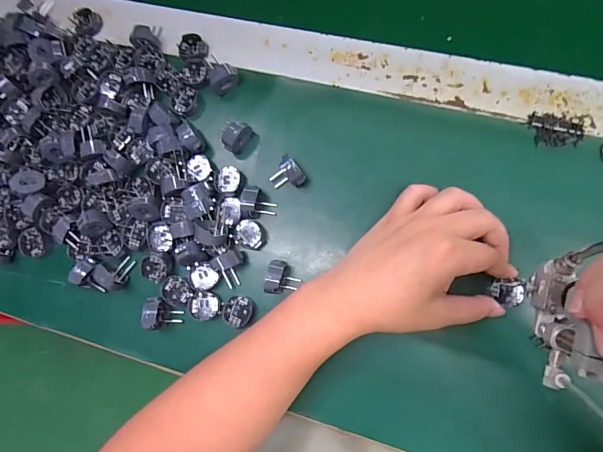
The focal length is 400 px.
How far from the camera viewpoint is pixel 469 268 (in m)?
0.290

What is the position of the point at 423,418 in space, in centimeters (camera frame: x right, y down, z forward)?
(10.2, 16.2, 33.4)

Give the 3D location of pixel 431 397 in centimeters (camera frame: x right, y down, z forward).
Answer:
(11.0, 14.4, 33.4)

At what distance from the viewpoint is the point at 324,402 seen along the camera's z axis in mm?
332

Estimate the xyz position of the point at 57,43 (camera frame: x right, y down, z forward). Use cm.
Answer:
(-24.2, -18.1, 39.4)

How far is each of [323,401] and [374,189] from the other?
7.63 inches

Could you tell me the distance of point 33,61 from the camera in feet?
1.279

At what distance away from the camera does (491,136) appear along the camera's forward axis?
13.82 inches

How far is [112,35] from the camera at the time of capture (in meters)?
0.412

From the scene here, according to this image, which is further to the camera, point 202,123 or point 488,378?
point 202,123

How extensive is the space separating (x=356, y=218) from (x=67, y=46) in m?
0.335

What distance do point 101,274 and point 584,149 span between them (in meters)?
0.439

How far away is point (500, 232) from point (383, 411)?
177 millimetres

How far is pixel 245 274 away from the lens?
371 mm

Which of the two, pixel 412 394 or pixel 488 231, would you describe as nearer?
pixel 488 231

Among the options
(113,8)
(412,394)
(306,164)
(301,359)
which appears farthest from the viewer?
(113,8)

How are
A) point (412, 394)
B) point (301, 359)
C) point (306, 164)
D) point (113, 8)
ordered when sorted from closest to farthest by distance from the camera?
point (301, 359), point (412, 394), point (306, 164), point (113, 8)

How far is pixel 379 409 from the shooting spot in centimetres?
33.7

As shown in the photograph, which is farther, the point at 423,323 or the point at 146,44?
the point at 146,44

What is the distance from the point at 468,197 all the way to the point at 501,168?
0.062 metres

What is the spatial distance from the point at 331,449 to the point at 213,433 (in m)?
0.109

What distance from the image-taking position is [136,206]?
14.40 inches

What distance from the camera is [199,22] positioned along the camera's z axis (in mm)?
402
